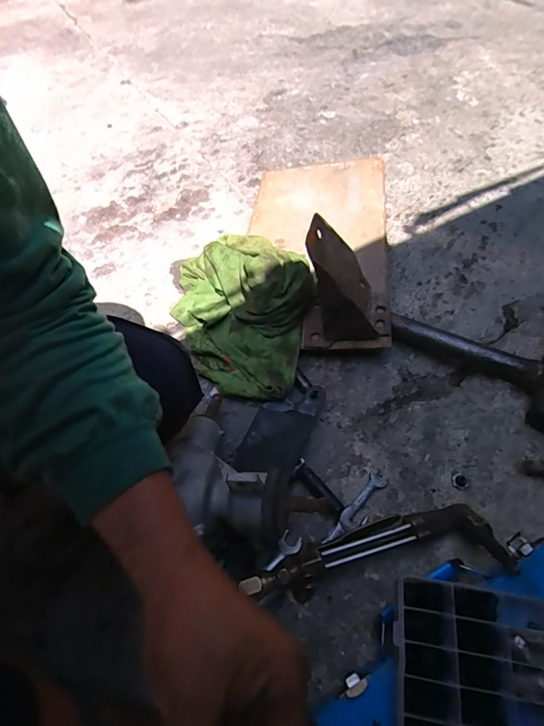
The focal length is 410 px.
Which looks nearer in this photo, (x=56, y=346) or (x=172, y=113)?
(x=56, y=346)

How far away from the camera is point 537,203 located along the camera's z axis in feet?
2.795

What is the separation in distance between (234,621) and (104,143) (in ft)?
3.985

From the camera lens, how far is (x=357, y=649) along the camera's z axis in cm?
41.1

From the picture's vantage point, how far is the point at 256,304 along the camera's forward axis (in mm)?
627

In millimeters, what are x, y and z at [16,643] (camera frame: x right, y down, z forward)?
(-282, 310, 449)

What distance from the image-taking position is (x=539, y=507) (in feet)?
1.571

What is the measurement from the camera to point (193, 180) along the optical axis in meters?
0.946

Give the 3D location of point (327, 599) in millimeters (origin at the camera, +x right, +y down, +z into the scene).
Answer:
(61, 258, 444)

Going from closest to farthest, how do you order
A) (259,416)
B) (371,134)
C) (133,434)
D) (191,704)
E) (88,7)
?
(191,704)
(133,434)
(259,416)
(371,134)
(88,7)

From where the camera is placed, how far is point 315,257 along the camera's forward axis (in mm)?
499

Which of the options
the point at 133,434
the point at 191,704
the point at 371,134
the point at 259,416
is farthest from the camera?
the point at 371,134

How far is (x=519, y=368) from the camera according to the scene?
538mm

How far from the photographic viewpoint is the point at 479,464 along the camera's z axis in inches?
19.82

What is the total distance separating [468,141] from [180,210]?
73.6 centimetres

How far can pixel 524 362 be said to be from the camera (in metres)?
0.542

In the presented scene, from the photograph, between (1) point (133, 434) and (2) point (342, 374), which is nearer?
(1) point (133, 434)

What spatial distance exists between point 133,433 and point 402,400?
42.6 centimetres

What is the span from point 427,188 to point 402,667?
2.886 ft

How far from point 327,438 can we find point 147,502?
0.348 meters

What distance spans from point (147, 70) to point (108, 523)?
60.46 inches

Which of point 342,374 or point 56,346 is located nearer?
point 56,346

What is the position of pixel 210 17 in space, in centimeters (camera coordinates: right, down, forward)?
(-24.8, -139.1, 163.7)
